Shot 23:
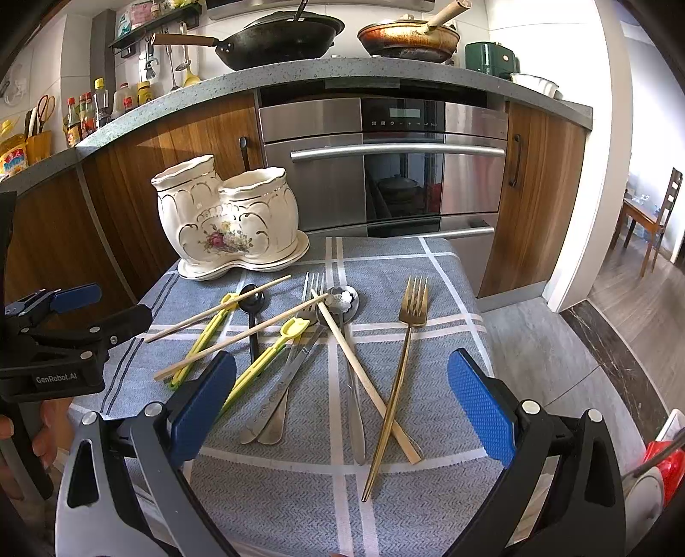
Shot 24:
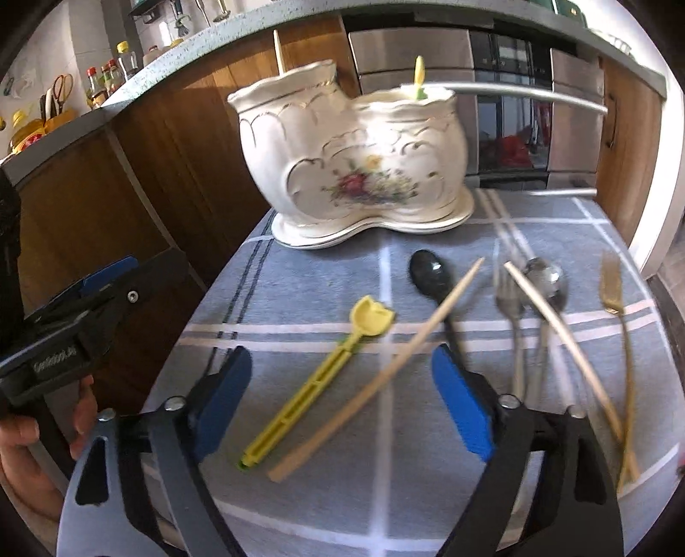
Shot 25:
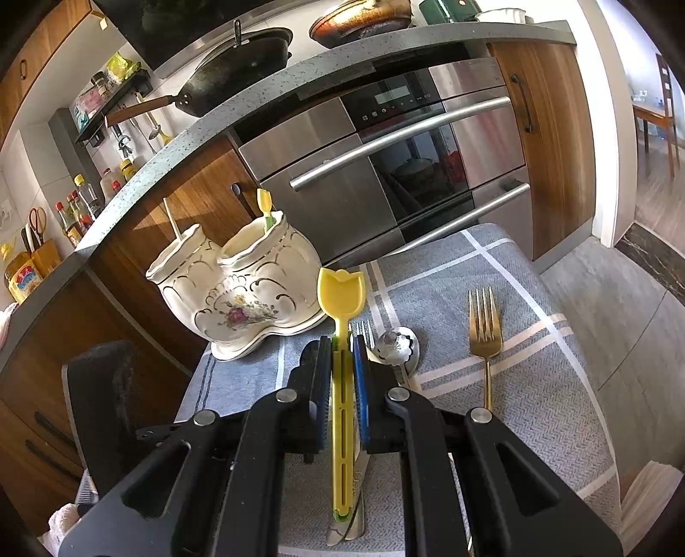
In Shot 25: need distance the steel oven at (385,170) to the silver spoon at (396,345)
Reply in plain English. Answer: The steel oven at (385,170) and the silver spoon at (396,345) sit about 37.4 centimeters from each other.
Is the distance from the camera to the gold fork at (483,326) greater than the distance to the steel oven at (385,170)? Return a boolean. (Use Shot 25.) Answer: False
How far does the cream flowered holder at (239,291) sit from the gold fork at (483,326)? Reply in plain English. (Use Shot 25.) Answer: The 3D distance between the gold fork at (483,326) and the cream flowered holder at (239,291) comes to 21.9 centimeters.
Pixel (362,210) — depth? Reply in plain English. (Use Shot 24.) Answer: From where the picture was taken, pixel (362,210) is about 21.0 centimeters away.
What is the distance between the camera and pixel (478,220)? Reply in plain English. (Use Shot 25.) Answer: The camera sees pixel (478,220) at a depth of 53.1 centimeters.
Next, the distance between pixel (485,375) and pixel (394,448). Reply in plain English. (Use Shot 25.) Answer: In the real scene, pixel (485,375) and pixel (394,448) are separated by 12.8 centimeters, point to point.
